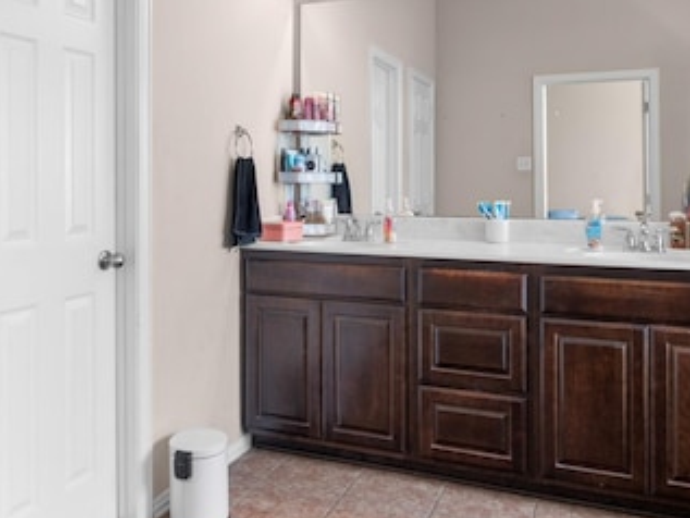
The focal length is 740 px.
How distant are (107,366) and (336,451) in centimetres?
107

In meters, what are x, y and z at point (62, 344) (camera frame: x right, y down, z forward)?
(-0.87, 0.26, 2.25)

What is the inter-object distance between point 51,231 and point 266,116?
1.33 meters

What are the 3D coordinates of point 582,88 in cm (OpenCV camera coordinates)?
(100, -73, 312)

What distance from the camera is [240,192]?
9.81 ft

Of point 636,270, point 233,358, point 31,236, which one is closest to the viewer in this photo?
point 31,236

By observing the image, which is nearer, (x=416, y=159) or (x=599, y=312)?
(x=599, y=312)

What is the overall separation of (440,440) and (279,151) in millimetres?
1450

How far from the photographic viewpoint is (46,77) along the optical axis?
210cm

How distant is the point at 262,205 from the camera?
325cm

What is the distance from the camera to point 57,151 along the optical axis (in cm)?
217

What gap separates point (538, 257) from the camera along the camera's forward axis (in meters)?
2.72

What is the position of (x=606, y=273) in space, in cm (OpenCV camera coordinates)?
(91, 4, 263)

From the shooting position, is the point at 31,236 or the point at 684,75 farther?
the point at 684,75

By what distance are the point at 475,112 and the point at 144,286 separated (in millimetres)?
1676

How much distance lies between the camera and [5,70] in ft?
6.42

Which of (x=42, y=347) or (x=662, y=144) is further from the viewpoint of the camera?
(x=662, y=144)

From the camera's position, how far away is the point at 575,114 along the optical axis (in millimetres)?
3132

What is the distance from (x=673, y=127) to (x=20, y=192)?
8.01 feet

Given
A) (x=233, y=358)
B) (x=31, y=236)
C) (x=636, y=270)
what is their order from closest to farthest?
(x=31, y=236) < (x=636, y=270) < (x=233, y=358)

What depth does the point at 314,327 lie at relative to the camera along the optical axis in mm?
3072

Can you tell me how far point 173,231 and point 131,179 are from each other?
11.7 inches

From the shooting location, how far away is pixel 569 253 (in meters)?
2.81
